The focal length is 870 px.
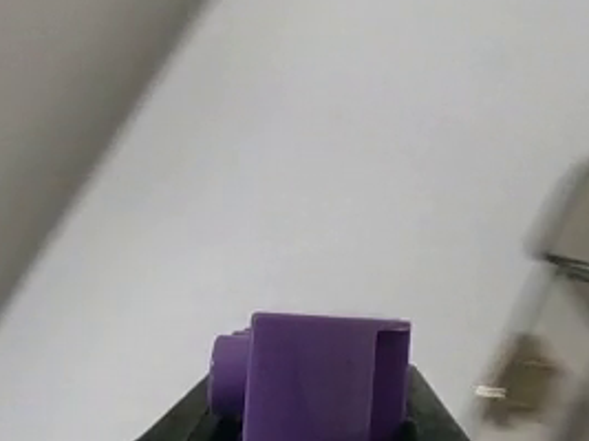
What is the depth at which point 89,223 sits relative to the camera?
63.3 centimetres

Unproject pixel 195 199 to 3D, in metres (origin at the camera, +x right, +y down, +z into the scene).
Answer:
(-0.064, -0.013, 0.572)

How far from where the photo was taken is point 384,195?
471mm

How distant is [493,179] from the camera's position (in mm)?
432

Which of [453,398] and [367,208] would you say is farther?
[367,208]

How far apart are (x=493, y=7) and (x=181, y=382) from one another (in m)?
0.28

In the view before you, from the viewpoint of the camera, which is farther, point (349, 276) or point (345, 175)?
point (345, 175)

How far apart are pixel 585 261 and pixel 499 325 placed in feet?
0.30

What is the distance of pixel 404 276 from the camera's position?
1.418 ft

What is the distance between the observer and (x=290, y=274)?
0.48 meters

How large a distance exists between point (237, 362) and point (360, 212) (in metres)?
0.37

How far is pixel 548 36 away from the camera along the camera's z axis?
0.46 m

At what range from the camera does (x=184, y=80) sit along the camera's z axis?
0.66 m

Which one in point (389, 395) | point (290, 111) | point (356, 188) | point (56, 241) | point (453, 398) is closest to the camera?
point (389, 395)

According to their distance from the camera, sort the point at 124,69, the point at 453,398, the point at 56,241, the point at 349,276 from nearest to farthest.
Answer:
the point at 453,398 < the point at 349,276 < the point at 56,241 < the point at 124,69

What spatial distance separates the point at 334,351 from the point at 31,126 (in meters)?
0.62

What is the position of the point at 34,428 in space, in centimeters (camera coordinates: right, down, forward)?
(-16.2, 13.1, 54.4)

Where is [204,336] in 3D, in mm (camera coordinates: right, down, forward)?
(-51, 67, 496)

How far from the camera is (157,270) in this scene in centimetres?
55.5

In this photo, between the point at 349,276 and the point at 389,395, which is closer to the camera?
the point at 389,395

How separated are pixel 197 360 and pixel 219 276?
0.05 m

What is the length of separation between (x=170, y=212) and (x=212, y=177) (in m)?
0.04

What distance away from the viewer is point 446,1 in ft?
1.74
